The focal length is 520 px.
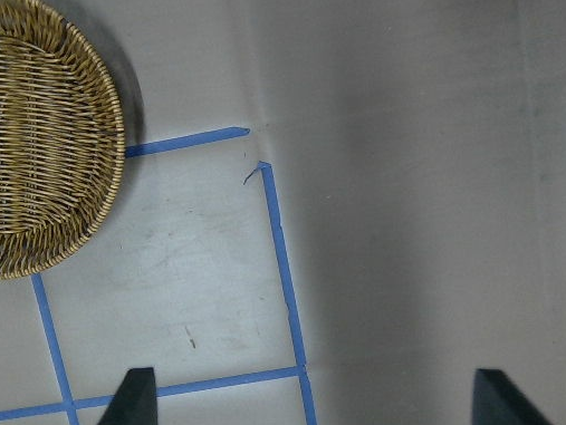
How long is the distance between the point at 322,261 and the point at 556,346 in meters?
0.236

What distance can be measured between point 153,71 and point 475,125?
28.8 cm

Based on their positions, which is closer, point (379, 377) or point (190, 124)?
point (190, 124)

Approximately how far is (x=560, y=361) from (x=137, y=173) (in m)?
0.434

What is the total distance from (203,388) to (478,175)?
0.325 metres

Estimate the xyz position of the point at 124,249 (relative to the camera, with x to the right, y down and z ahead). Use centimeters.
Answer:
(-14.8, 3.4, 47.7)

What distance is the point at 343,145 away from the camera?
1.522 ft

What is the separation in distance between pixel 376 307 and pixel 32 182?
1.105 ft

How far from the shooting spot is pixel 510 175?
0.469m

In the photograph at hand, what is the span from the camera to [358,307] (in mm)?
487

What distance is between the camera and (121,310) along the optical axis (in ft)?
1.594

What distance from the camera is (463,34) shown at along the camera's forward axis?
45.0 cm

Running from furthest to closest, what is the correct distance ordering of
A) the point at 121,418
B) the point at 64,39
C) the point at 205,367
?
the point at 205,367, the point at 64,39, the point at 121,418

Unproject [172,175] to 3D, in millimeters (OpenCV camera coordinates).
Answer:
(-101, -34, 466)

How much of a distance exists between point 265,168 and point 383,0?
17.6cm

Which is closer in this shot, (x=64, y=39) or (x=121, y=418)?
(x=121, y=418)

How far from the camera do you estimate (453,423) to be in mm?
507

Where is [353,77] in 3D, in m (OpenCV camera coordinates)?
(0.061, -0.118, 0.455)

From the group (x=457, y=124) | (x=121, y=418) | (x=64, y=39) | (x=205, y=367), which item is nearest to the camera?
(x=121, y=418)

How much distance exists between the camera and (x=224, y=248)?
477mm

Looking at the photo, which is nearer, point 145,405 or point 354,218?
point 145,405

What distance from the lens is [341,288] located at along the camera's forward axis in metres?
0.484

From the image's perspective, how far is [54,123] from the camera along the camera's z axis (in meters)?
0.453
